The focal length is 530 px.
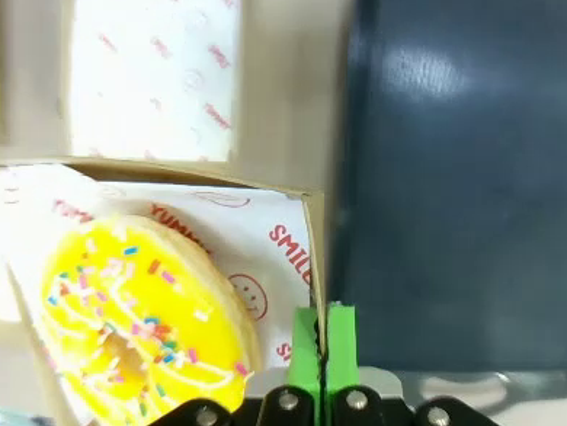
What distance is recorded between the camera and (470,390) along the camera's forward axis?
1.513ft

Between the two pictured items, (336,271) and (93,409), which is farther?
(336,271)

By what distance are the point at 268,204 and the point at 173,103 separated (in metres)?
0.266

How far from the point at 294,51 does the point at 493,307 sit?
10.77 inches

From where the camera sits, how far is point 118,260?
143 mm

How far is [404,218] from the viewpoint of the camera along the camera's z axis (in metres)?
0.404

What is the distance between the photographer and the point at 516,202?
0.392 meters

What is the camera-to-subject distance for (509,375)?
1.509 ft

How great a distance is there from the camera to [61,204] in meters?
0.150

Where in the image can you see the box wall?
(316, 239)

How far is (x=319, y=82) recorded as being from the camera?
1.221 ft

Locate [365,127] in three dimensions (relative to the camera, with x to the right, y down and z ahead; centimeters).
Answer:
(6.0, -6.2, 37.7)

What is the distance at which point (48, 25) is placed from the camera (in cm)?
36.5

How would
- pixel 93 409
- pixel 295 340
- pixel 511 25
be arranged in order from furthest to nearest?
pixel 511 25 → pixel 93 409 → pixel 295 340

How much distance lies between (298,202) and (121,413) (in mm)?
99

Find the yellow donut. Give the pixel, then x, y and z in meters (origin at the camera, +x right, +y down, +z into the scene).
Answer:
[146,323], at (-0.040, 0.032, 0.148)

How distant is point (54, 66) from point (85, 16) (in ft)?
0.157

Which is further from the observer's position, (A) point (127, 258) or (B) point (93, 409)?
(B) point (93, 409)

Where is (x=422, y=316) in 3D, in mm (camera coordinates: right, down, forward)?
(119, 90, 438)
